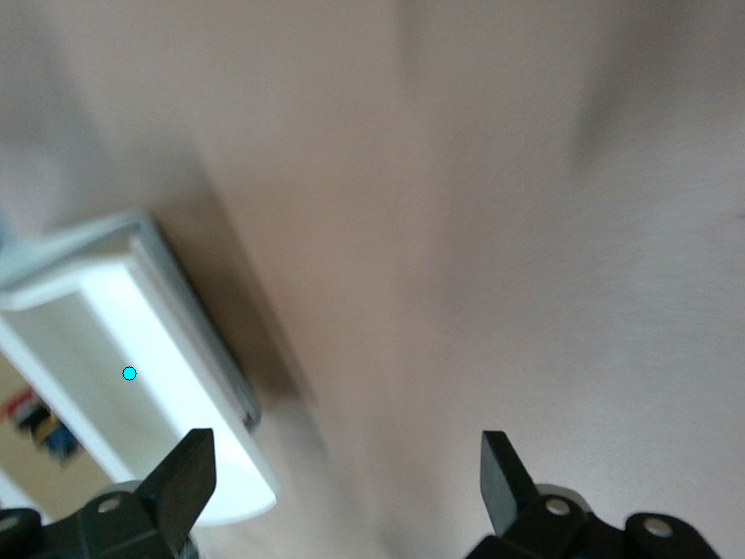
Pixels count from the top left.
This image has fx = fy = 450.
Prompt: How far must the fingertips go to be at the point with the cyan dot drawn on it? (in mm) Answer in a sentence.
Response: From the end effector fingertips to the point with the cyan dot drawn on it it is 376 mm.

